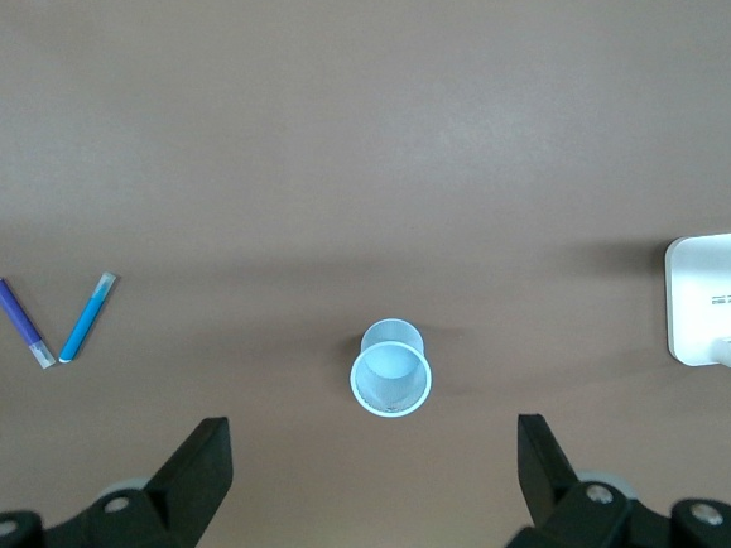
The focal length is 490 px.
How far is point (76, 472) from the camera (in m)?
0.660
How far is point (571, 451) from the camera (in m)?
0.659
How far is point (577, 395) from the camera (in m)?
0.648
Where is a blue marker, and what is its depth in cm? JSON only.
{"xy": [71, 346], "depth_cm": 62.7}
